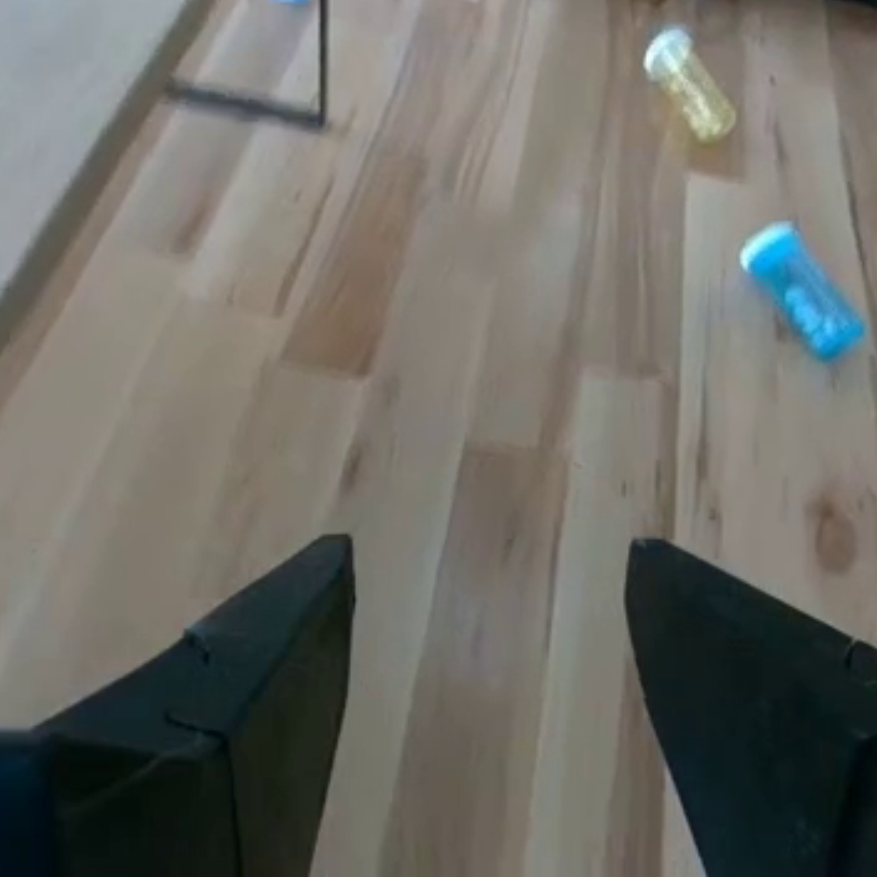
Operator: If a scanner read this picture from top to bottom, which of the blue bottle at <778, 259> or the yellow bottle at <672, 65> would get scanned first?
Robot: The yellow bottle.
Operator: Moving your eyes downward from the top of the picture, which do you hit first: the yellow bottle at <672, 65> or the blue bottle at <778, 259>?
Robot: The yellow bottle.
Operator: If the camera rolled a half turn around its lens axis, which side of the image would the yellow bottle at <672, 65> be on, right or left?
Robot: Left.
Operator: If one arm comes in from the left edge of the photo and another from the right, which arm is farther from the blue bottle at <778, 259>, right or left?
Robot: Left.
